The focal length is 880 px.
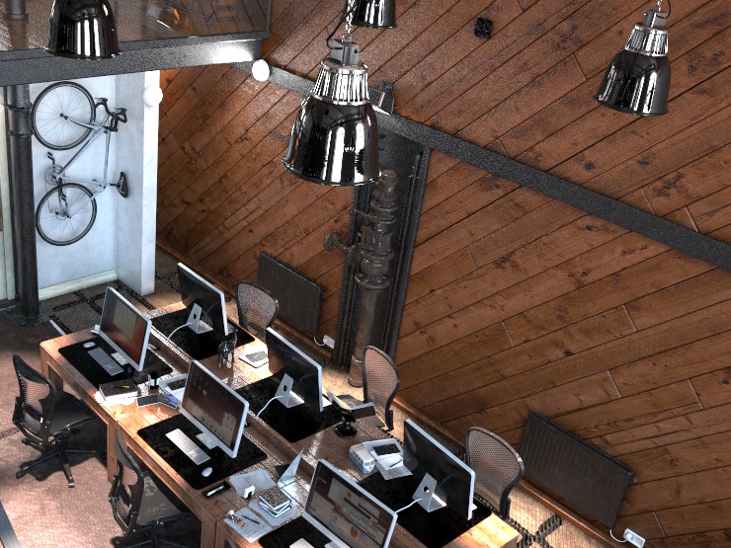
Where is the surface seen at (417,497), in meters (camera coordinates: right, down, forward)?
(0.39, 1.67, 6.53)

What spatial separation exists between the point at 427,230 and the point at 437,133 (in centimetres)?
93

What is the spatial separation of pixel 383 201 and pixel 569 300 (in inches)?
79.0

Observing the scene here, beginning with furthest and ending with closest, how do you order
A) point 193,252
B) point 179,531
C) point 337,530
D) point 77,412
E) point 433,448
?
1. point 193,252
2. point 77,412
3. point 179,531
4. point 433,448
5. point 337,530

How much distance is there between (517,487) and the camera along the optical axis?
8.06m

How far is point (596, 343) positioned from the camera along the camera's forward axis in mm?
7173

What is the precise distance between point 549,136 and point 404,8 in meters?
1.80

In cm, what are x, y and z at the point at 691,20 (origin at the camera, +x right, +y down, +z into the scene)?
(220, -172, 603)

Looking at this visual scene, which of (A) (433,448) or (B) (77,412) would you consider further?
(B) (77,412)

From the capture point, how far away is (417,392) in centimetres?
876

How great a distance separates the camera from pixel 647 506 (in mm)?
7210

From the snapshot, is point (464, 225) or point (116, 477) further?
point (464, 225)

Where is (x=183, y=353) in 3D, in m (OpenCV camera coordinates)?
(-1.66, 0.73, 7.93)

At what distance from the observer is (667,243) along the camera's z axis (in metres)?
6.49

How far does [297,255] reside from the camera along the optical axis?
31.3 feet

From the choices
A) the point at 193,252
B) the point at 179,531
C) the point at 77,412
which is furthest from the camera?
the point at 193,252

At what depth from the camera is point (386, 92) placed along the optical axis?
26.4 feet

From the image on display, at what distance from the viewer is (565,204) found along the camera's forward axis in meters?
7.06

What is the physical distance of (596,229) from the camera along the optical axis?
6921 millimetres

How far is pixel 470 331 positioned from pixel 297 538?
2801mm

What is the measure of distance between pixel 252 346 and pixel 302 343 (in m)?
1.59

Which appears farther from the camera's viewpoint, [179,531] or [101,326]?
[101,326]

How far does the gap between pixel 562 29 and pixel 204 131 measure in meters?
4.82
